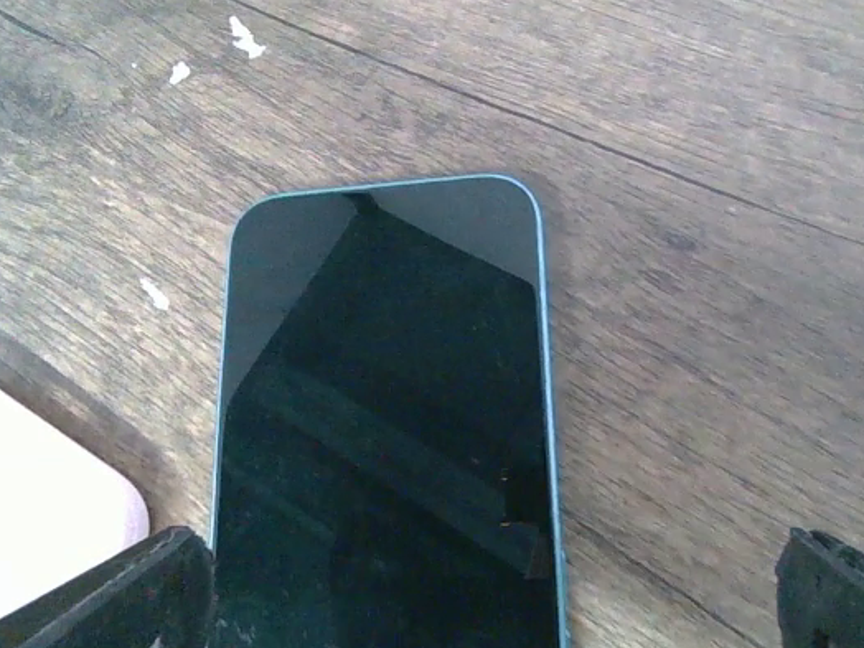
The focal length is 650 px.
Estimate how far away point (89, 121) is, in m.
0.169
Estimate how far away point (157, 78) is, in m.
0.168
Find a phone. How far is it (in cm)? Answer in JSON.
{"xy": [385, 516], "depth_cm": 12.7}
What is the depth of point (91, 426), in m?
0.150
